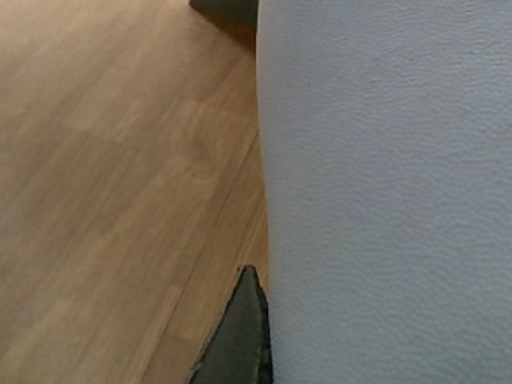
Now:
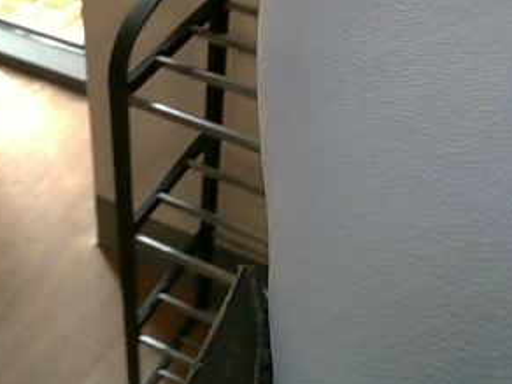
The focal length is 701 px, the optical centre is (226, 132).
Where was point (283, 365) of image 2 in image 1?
on the gripper
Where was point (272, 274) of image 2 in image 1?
on the gripper
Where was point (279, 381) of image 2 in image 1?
on the gripper
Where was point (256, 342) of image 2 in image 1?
on the gripper
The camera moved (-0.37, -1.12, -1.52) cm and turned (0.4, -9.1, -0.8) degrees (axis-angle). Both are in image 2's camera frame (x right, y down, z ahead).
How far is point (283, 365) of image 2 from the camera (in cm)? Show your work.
Match in image 1: it moves with the camera, so can't triangulate
Depth ≈ 7.3 cm
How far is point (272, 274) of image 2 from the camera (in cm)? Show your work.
Match in image 1: it moves with the camera, so can't triangulate
Depth ≈ 8.3 cm
